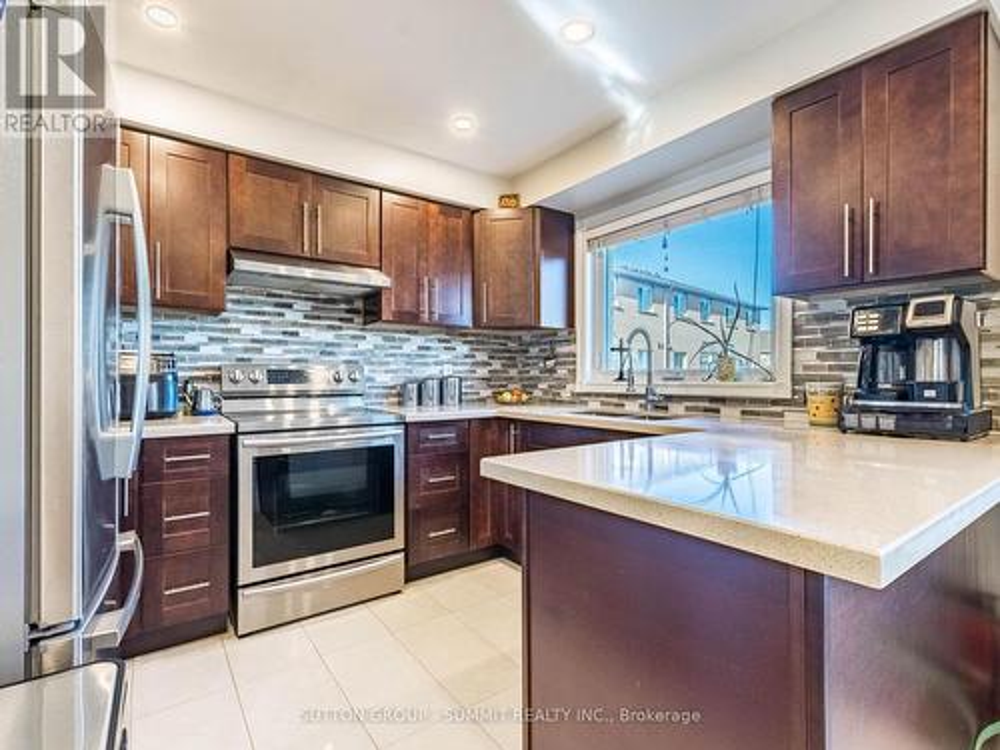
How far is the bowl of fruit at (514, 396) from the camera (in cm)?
358.8
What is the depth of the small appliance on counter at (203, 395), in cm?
249.0
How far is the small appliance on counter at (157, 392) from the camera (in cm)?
225.8
